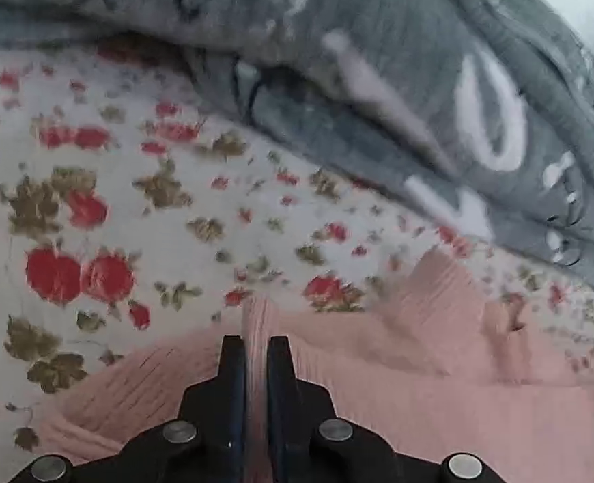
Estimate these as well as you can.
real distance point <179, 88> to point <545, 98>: 0.264 meters
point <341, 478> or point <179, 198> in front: point <341, 478>
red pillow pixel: not in view
